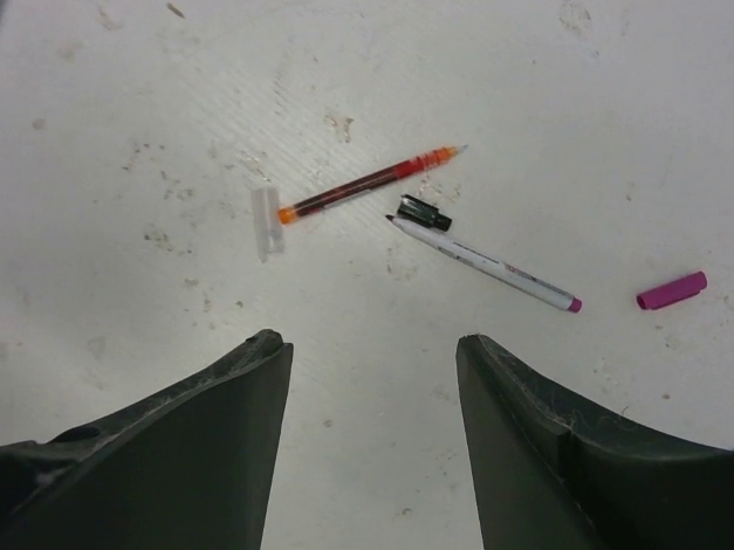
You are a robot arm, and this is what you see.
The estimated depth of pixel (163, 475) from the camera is 6.5 centimeters.
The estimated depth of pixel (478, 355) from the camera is 12.2 centimeters.
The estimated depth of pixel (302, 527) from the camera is 33.0 centimeters.
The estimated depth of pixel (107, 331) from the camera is 32.4 centimeters.
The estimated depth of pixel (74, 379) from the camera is 32.6 centimeters.
